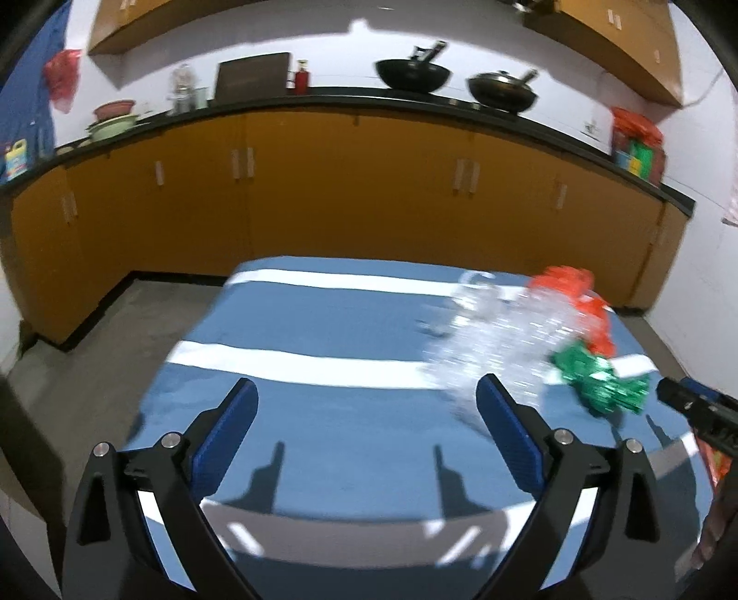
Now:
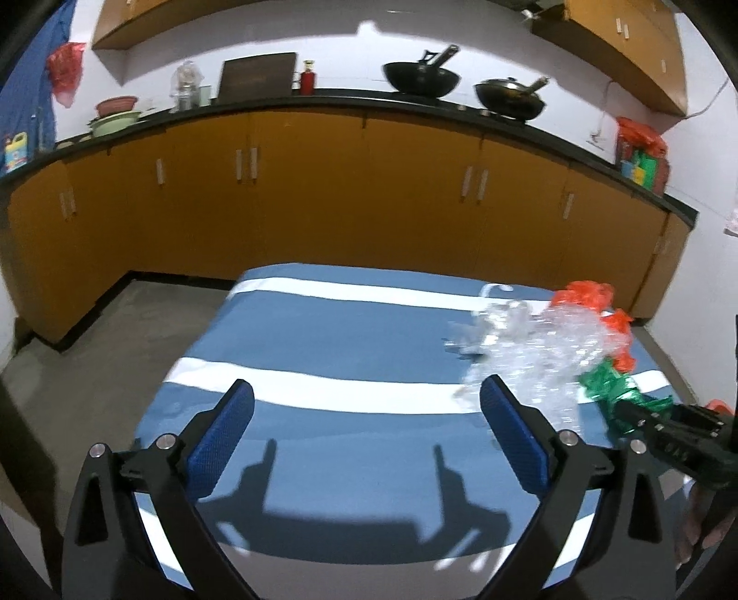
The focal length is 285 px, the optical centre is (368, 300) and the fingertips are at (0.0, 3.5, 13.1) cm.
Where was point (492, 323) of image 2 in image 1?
[463, 305]
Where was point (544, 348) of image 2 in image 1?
[510, 328]
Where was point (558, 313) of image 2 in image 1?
[529, 296]
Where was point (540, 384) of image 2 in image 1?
[507, 362]
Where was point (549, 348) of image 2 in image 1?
[515, 328]
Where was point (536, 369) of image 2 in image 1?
[504, 348]
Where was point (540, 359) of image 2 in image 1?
[506, 338]
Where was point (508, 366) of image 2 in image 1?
[477, 345]
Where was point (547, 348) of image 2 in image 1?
[514, 328]
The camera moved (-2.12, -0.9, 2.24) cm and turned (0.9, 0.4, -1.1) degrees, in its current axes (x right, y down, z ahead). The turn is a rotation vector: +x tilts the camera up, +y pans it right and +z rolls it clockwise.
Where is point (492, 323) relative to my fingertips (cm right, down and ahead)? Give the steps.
Match in image 1: (463, 305)
Lens distortion: too large to triangulate
Depth by eye: about 22.5 cm
Right of the camera: about 10.6 cm
Down from the camera: about 2.0 cm
Offset = (right, down, depth) - fingertips = (10.6, 2.0, 22.5) - (0.0, 3.5, 13.1) = (10.6, -1.5, 9.4) cm
Between the fingers? no
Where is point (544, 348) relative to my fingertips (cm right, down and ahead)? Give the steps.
Match in image 1: (510, 328)
Lens distortion: too large to triangulate
Depth by eye: about 18.9 cm
Right of the camera: about 13.7 cm
Down from the camera: about 3.8 cm
Offset = (right, down, depth) - fingertips = (13.7, 3.8, 18.9) - (0.0, 3.5, 13.1) = (13.7, 0.3, 5.8) cm
Between the fingers? no
